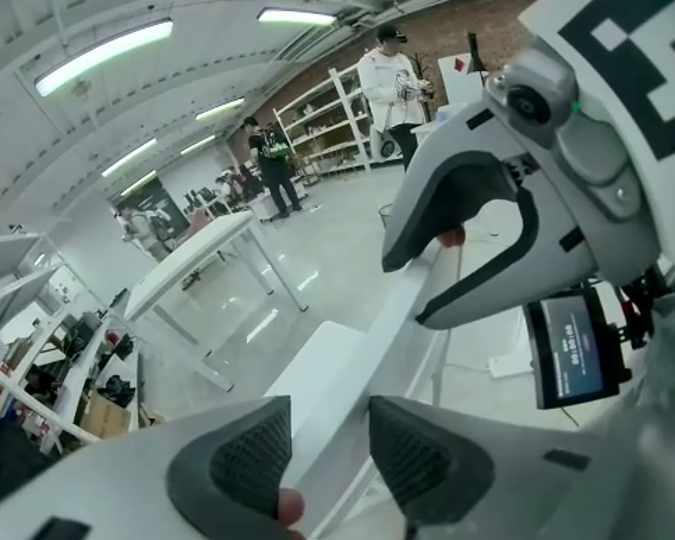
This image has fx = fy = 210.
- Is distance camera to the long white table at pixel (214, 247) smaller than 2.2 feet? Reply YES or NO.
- NO
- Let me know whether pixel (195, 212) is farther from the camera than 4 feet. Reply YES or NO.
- YES
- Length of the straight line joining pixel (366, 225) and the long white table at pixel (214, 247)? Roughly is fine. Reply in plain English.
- 5 feet or so.
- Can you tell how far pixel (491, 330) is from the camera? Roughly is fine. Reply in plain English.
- It's 3 feet away.
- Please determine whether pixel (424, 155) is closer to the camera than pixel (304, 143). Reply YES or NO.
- YES
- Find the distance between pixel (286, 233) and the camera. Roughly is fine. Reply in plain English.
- Somewhere near 9 feet.
